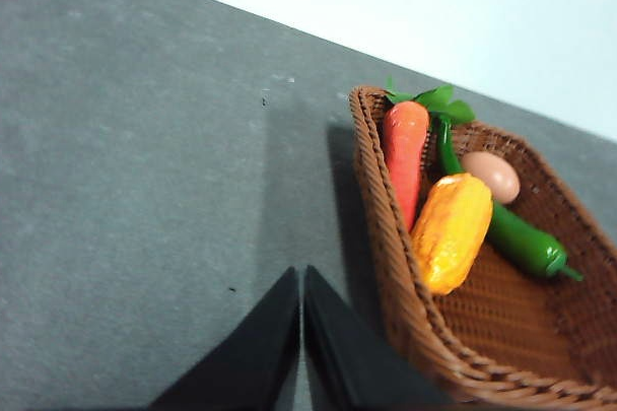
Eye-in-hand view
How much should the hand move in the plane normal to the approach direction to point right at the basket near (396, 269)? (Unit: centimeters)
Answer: 4.7 cm to the right and 6.0 cm down
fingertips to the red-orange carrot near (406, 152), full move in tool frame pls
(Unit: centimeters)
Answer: 8.3 cm to the right, 4.7 cm down and 24.6 cm forward
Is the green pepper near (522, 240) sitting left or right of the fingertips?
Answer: right
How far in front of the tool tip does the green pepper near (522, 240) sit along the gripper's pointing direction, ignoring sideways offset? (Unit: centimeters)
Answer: 20.8 cm
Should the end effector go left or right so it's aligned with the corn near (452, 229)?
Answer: right
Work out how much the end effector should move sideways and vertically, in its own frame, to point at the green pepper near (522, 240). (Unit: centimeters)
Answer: 16.7 cm to the right and 10.5 cm down
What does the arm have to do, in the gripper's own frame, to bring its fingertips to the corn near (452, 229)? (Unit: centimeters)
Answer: 9.4 cm to the right, 6.9 cm down and 15.6 cm forward
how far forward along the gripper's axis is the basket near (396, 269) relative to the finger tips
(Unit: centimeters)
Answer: 9.7 cm
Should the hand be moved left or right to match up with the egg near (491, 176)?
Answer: right
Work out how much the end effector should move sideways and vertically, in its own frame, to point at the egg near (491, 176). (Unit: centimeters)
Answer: 16.9 cm to the right and 8.1 cm down
